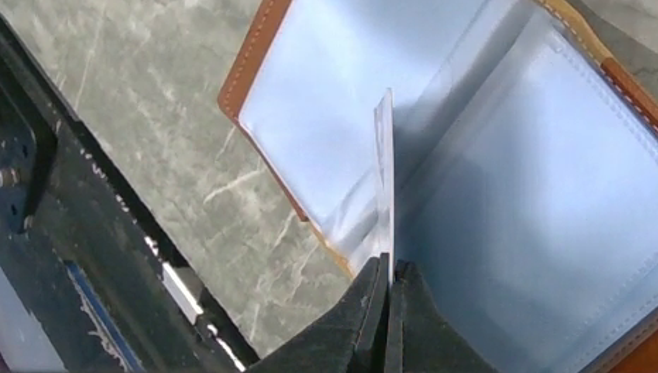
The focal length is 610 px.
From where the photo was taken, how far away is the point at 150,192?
281 millimetres

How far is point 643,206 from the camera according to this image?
0.386ft

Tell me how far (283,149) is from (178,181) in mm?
78

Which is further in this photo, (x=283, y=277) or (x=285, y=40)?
(x=283, y=277)

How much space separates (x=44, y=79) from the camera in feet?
1.139

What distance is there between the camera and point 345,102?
7.06 inches

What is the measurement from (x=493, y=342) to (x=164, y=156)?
170 mm

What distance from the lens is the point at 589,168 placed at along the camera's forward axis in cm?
12.6

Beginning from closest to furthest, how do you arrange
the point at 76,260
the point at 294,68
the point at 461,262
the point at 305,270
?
the point at 461,262 → the point at 294,68 → the point at 305,270 → the point at 76,260

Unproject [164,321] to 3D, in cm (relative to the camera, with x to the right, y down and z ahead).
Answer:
(-7.2, 6.0, 28.3)

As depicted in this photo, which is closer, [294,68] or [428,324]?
[428,324]

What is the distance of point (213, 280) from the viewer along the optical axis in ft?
0.832

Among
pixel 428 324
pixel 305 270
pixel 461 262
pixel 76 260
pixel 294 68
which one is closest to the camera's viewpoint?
pixel 428 324

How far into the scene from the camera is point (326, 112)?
18.5 cm

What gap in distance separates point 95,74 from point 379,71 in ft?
0.590

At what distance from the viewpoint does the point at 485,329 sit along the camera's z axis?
0.149 metres

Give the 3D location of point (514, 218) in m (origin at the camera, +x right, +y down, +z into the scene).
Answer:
(0.044, 0.008, 0.141)

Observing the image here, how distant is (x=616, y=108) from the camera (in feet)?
0.399

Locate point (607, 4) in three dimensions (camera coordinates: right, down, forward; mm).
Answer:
(63, -41, 131)

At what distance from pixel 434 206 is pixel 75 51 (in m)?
0.222

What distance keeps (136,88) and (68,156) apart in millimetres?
73
